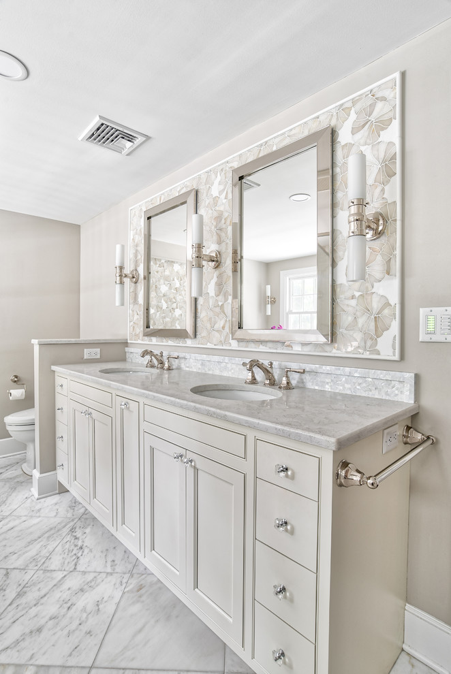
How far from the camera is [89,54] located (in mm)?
1393

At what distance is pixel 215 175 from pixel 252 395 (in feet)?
4.17

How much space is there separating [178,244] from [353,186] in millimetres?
1361

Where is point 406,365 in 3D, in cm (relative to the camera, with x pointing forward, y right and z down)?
(130, 66, 11)

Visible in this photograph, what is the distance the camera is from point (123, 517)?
1713 mm

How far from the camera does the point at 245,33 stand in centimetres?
129

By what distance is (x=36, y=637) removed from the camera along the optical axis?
132 cm

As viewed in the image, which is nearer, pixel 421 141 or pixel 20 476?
pixel 421 141

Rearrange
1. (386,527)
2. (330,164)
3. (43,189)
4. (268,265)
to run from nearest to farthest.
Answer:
(386,527) < (330,164) < (268,265) < (43,189)

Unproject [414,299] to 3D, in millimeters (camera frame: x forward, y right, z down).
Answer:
(1281, 678, -133)

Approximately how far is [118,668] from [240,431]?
0.92 meters

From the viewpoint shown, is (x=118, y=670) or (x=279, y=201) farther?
(x=279, y=201)

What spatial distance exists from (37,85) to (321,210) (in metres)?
1.37

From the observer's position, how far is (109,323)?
10.3 ft

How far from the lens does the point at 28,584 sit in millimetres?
1602

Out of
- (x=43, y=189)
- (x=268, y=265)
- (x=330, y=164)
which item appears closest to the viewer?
(x=330, y=164)

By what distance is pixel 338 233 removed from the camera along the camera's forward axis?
4.87ft

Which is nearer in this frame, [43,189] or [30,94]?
[30,94]

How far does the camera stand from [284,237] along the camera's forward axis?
1687mm

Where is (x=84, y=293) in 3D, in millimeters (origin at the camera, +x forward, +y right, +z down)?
(3584, -1418, -441)

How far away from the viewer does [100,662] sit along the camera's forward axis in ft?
4.00

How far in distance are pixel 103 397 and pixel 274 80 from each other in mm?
1661

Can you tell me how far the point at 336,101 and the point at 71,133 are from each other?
4.60ft
